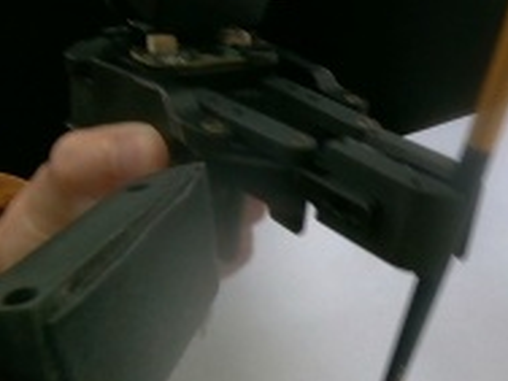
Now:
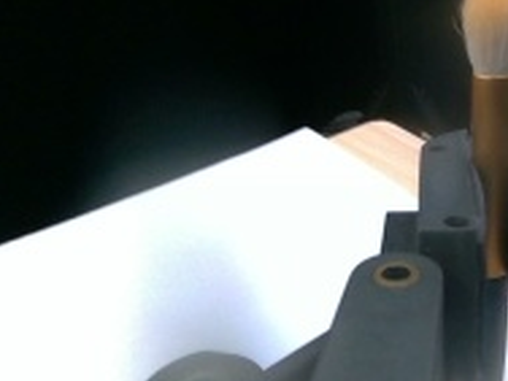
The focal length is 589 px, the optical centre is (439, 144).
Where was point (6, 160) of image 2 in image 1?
hidden
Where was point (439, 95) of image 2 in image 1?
out of view
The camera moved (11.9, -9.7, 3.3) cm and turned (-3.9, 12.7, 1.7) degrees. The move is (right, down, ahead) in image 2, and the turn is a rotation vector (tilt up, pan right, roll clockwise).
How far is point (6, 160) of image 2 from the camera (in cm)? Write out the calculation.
In image 1: hidden, so can't triangulate
Depth by eye: about 110.3 cm
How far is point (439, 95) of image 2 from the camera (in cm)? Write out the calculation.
In image 1: out of view, so can't triangulate
Depth by eye: about 160.1 cm
